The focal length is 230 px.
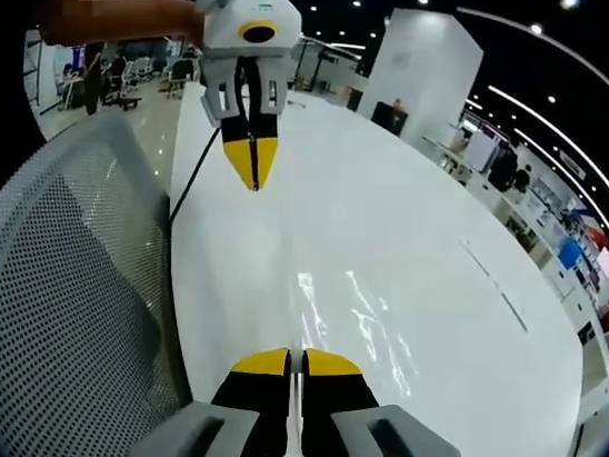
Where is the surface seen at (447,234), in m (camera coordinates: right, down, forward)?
(0.349, 0.011, 0.497)

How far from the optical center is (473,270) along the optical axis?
0.412 meters

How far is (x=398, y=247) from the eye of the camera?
0.380 metres

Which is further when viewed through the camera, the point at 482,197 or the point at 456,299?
the point at 482,197

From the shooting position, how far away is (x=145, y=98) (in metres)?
3.298

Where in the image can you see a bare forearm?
(122, 19)

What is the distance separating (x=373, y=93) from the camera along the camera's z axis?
2512mm

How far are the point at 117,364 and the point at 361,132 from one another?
46.49 inches

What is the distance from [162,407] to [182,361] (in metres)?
0.053

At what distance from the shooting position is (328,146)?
0.695 meters

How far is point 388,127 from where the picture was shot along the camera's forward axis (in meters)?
2.352

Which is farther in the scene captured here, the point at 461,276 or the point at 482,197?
the point at 482,197

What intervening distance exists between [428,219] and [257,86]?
488mm

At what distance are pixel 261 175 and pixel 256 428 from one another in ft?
0.662

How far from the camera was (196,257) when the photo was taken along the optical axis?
0.245 metres

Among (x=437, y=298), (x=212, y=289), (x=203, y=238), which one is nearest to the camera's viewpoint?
(x=212, y=289)

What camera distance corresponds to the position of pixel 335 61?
4.588m

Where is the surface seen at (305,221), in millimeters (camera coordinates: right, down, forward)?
(1, -10, 357)
